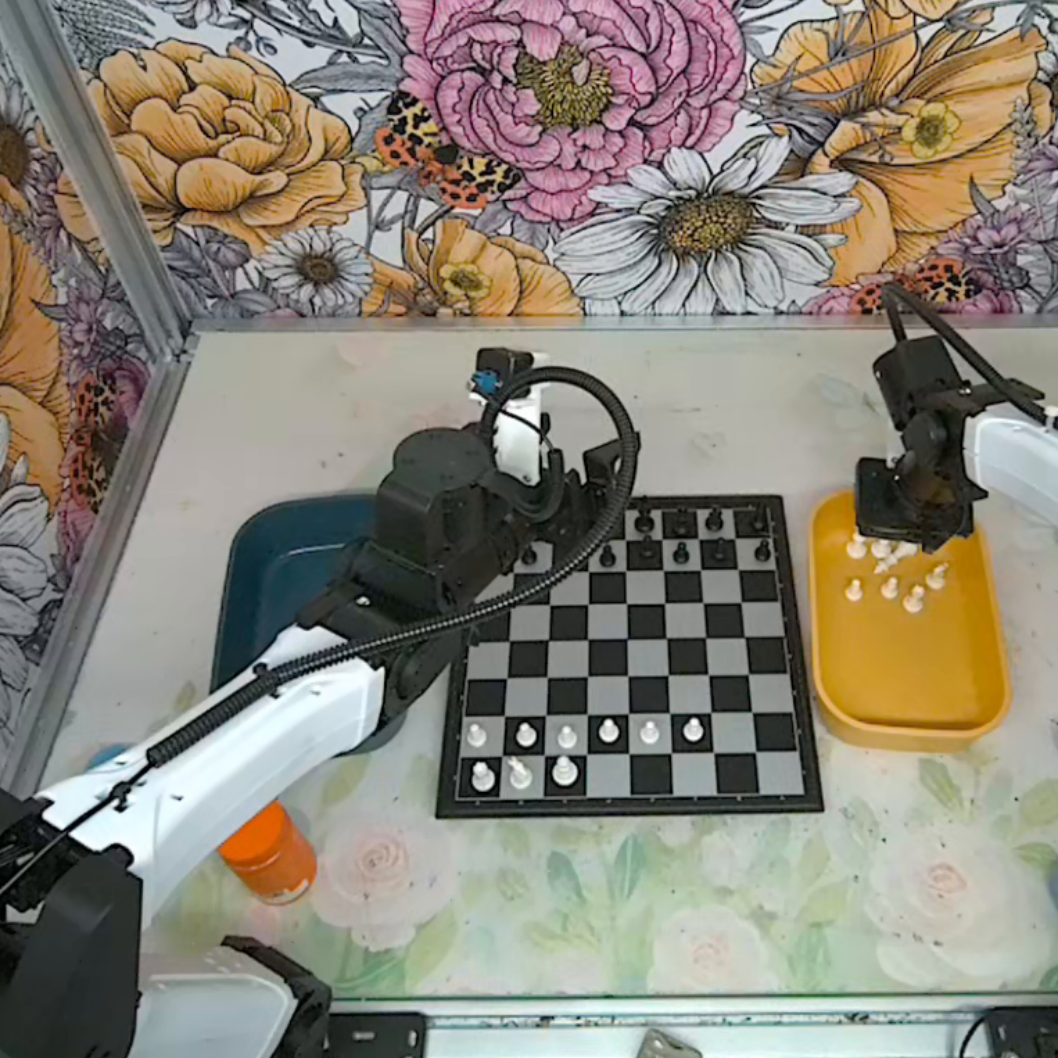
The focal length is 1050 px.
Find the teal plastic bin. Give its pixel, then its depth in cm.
(278, 553), 96.1 cm
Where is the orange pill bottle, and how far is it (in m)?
(269, 849), 0.758 m
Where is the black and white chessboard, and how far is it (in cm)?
(667, 677), 93.4 cm
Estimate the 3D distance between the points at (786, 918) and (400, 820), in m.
0.323
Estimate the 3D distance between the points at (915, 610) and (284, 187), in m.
0.784
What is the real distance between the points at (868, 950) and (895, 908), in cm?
3.9
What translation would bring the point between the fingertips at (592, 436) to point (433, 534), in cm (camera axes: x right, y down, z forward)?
-8.6, 5.5, -20.2
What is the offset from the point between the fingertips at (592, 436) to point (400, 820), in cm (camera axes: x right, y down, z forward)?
-16.2, 31.9, 5.4
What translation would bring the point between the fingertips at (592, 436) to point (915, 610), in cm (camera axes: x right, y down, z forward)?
29.7, 16.7, 17.1
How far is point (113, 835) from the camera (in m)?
0.448
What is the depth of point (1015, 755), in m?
0.909
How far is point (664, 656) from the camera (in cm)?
94.8
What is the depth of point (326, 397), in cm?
117.6
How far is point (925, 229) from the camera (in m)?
1.183
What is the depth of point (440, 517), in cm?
62.0
